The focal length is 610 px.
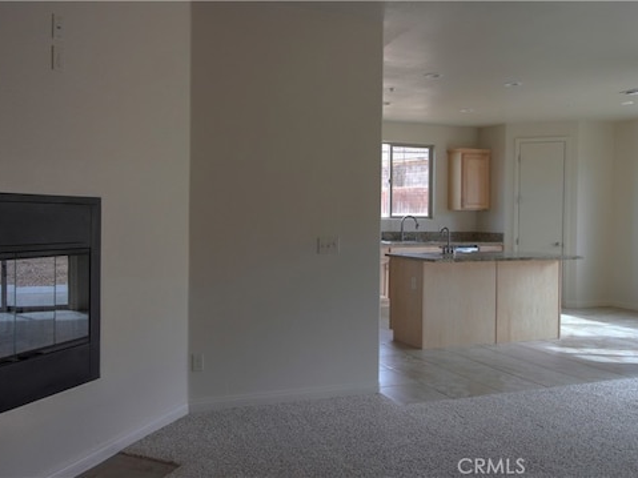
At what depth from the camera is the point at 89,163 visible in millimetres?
2862

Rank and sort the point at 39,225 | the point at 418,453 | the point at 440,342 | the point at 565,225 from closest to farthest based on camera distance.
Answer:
the point at 39,225, the point at 418,453, the point at 440,342, the point at 565,225

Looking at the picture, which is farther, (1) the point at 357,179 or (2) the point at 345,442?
(1) the point at 357,179

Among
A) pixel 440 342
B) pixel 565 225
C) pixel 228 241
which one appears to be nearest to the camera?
pixel 228 241

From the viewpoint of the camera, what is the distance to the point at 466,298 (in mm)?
6043

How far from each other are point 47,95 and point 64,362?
120 cm

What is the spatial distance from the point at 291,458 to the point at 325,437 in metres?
0.35

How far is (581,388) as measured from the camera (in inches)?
181

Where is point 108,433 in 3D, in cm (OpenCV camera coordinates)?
(-107, 99, 305)

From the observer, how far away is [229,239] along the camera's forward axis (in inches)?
151

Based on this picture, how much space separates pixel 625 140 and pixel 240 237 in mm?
6889

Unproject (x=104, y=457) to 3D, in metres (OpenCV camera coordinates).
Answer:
(-1.07, 1.09, 3.00)

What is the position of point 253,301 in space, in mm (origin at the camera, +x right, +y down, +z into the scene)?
(-422, 404, 3918)

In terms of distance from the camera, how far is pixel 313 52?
403 centimetres

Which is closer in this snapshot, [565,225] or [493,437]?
[493,437]

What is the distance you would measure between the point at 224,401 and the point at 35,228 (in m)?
1.81

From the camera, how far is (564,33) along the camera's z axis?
4.52m

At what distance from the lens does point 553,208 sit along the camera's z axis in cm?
871

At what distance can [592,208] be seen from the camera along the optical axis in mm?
8774

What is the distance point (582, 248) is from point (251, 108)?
21.1ft

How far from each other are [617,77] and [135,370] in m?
5.19

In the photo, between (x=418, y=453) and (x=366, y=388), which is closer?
(x=418, y=453)

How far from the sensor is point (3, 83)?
7.76 ft
